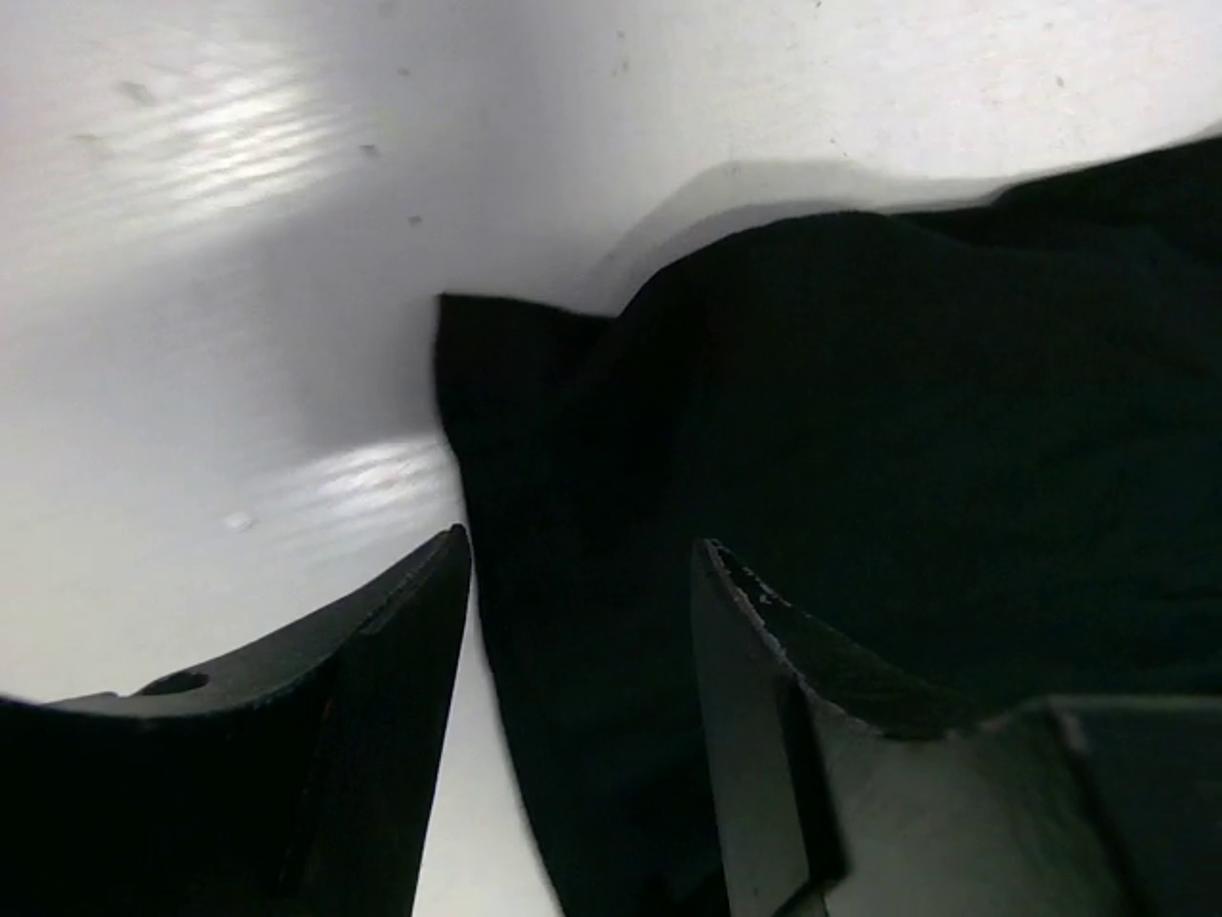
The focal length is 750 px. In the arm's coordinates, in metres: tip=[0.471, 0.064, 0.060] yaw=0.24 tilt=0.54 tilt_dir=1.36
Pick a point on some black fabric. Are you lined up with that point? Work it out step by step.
Black fabric: pixel (944, 421)
Going straight down, the gripper lands at: (544, 473)
Gap right in the picture: about 0.114 m
Gap up in the picture: about 0.005 m
Picture right, in the arm's axes = (cos(yaw), sin(yaw)) = (cos(0.24), sin(0.24)) = (0.971, 0.238)
Picture up, in the arm's axes = (-sin(yaw), cos(yaw)) = (-0.238, 0.971)
Move = gap right * picture right + gap up * picture up = 0.114 * (0.971, 0.238) + 0.005 * (-0.238, 0.971) = (0.110, 0.032) m
Target = tip + move = (0.471, 0.064) + (0.110, 0.032) = (0.581, 0.096) m
Length of the move = sqrt(0.110^2 + 0.032^2) = 0.115 m
Lined up (within 0.02 m)? 0.115 >= 0.02, so no
